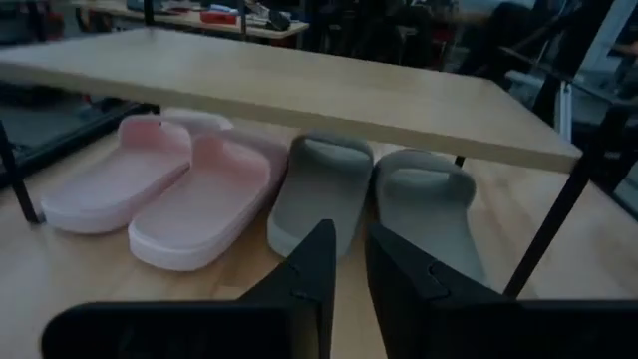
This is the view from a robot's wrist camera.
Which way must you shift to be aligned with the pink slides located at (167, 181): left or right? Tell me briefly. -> To line up with the pink slides located at (167, 181), the gripper must shift left.
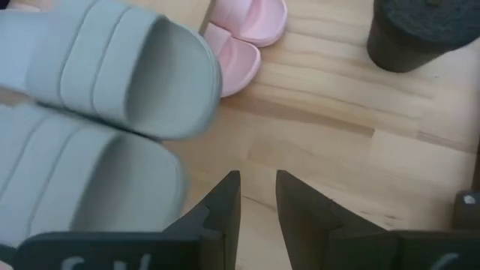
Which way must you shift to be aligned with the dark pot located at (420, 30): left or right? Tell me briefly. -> To line up with the dark pot located at (420, 30), the gripper must shift right.
